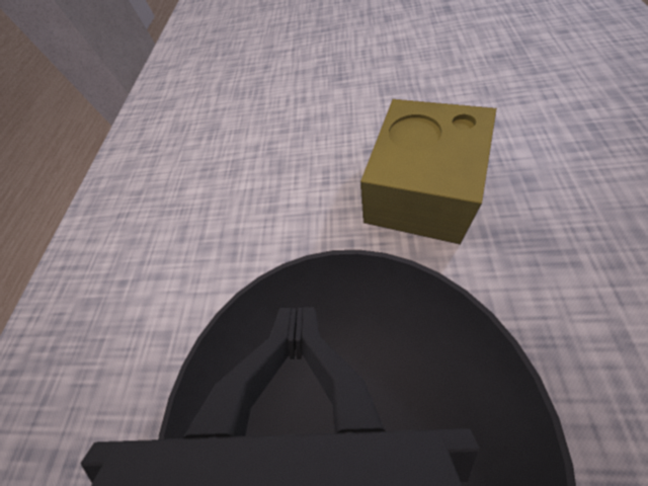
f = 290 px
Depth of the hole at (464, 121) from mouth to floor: 0.4 centimetres
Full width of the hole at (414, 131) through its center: 3.6 centimetres
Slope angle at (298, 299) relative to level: 47°
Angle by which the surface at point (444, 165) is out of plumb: 90°
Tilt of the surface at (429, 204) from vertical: 0°
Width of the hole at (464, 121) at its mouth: 1.6 centimetres
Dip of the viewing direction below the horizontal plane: 60°
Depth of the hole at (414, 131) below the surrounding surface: 0.3 centimetres
